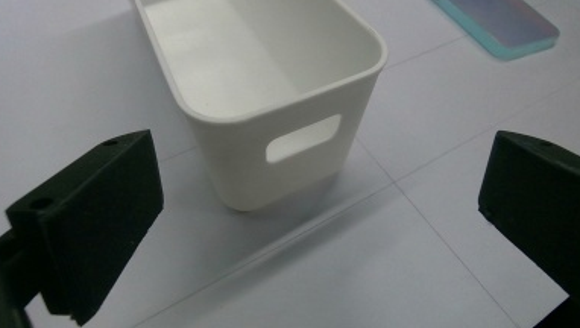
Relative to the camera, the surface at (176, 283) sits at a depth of 18.1 centimeters.
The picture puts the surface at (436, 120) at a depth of 25.1 centimeters.
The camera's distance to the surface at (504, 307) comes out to 17.6 centimeters.
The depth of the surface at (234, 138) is 13.4 centimeters.
